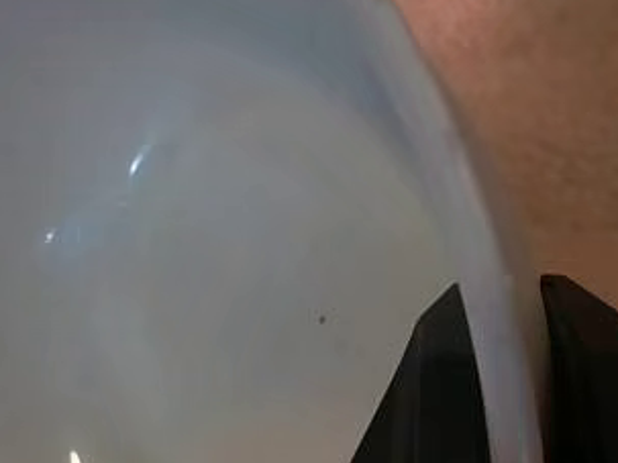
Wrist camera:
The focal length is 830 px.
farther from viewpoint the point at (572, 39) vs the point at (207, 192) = The point at (572, 39)
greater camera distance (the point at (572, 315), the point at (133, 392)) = The point at (133, 392)
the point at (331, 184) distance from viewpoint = 0.127 m
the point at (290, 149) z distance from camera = 0.131 m
